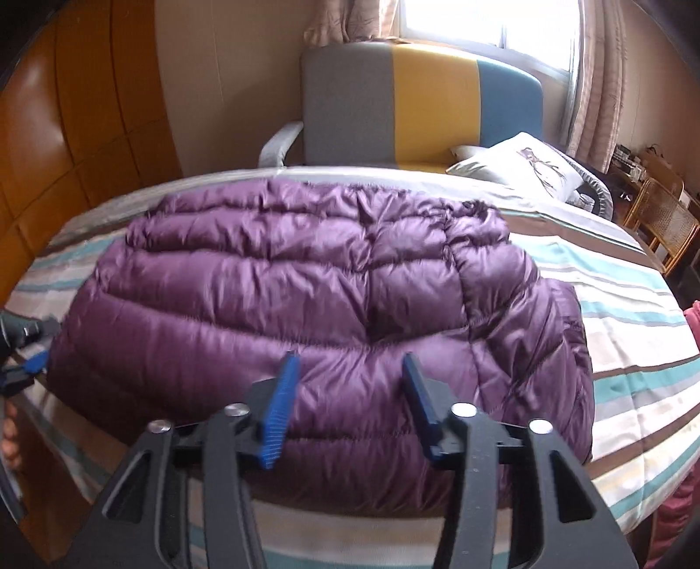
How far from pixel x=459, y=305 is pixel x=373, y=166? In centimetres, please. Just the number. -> 92.2
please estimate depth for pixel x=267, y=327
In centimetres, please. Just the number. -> 14.1
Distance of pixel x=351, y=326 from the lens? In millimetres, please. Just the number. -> 148
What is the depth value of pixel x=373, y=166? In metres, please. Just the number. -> 0.940
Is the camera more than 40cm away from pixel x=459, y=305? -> no
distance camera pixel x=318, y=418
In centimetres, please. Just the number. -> 11.3
